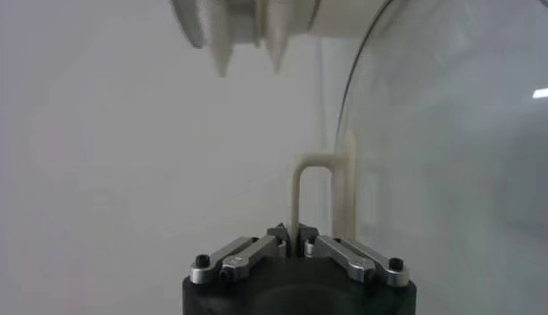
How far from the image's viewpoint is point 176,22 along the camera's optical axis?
1.973 ft

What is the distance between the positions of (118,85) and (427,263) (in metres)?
0.62

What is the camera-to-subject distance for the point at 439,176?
25.1cm

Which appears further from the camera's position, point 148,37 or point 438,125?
point 148,37

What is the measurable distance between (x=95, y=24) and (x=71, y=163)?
11.27 inches

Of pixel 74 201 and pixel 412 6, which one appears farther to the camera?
pixel 74 201

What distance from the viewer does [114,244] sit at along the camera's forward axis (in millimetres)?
630

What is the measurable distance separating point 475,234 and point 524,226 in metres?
0.04

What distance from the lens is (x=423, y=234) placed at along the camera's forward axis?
0.926ft

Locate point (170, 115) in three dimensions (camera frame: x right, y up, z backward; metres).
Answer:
(-0.217, 0.088, -0.617)

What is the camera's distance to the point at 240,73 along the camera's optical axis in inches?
24.33

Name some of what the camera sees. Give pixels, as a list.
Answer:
- glass (457,153)

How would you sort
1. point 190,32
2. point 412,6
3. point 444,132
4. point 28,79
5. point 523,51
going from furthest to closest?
point 28,79 > point 190,32 > point 412,6 > point 444,132 > point 523,51

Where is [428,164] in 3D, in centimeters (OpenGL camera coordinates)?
(14.2, -0.7, -26.4)

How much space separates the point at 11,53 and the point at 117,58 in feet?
0.64

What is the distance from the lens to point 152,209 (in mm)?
629

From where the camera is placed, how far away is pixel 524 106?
6.59 inches

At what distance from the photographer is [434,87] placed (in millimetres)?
249
